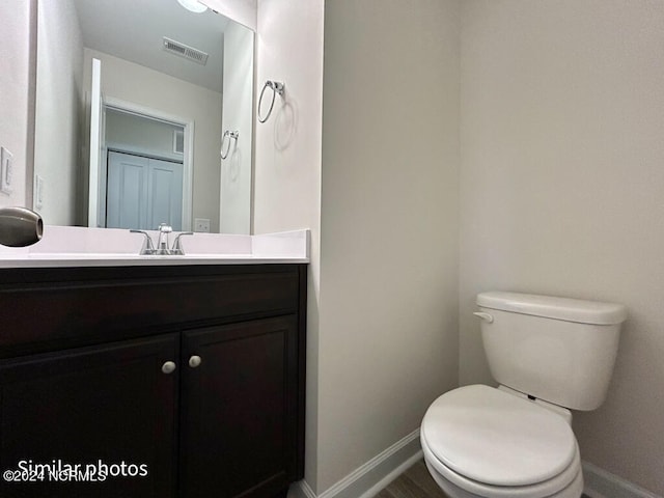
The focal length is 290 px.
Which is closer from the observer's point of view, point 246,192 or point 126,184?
point 126,184

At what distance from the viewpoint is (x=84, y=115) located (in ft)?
3.60

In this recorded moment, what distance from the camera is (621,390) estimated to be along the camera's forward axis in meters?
1.02

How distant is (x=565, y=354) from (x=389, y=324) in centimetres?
58

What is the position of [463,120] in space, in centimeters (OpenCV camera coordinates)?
(68, -66, 148)

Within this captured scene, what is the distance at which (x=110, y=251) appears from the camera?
3.60 feet

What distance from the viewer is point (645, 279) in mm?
968

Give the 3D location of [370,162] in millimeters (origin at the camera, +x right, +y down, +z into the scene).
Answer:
(151, -335, 1107)

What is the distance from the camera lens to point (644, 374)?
98 cm

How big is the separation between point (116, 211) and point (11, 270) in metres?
0.63

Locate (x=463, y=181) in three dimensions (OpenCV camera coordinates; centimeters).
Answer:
(68, -35, 148)

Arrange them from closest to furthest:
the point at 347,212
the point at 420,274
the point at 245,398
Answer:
the point at 245,398 < the point at 347,212 < the point at 420,274

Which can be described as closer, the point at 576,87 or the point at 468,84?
the point at 576,87

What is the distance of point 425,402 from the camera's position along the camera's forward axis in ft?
4.37

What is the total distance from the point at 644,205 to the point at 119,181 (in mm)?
1922

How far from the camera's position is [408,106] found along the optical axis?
1.24 metres

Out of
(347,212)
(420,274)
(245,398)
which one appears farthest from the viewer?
(420,274)

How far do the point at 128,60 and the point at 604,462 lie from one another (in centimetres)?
242

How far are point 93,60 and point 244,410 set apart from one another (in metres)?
1.41

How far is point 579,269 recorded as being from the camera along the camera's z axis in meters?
1.10

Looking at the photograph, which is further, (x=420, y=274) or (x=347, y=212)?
(x=420, y=274)

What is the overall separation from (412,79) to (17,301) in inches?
57.9

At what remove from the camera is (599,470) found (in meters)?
1.06
